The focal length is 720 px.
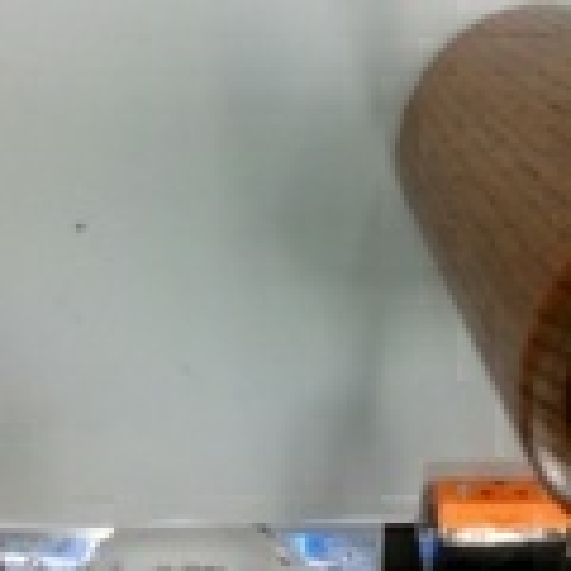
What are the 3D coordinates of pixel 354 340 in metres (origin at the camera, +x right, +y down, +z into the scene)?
(0.018, 0.013, 0.290)

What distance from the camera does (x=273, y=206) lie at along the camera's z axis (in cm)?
26.5

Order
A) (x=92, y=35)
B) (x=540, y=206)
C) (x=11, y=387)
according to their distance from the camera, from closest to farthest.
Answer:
(x=540, y=206) → (x=92, y=35) → (x=11, y=387)

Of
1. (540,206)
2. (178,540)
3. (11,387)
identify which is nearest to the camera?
(540,206)

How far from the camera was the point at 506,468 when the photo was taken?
0.319 m

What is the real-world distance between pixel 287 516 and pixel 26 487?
0.115 m

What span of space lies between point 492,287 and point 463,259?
2.3 centimetres

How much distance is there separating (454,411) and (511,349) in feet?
0.601

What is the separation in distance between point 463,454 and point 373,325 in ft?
0.249

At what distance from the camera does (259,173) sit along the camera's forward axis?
0.260m

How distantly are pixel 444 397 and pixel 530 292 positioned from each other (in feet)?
0.610

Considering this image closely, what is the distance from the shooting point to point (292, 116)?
0.251 metres

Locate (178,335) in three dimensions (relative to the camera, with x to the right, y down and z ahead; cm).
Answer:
(-5.2, 1.1, 28.8)

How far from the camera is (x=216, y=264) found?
0.901 ft

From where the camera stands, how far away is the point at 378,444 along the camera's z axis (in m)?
0.312

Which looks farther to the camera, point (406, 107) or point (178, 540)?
point (178, 540)

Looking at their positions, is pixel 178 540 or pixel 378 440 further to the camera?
pixel 178 540

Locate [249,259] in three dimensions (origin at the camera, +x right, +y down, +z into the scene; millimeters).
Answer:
(-22, -19, 274)

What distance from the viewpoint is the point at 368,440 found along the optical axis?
31.1 cm

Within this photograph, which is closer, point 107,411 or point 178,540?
point 107,411

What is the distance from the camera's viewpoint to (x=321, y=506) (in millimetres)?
327

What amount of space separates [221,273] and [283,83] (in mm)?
74

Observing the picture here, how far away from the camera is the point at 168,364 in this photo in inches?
11.53
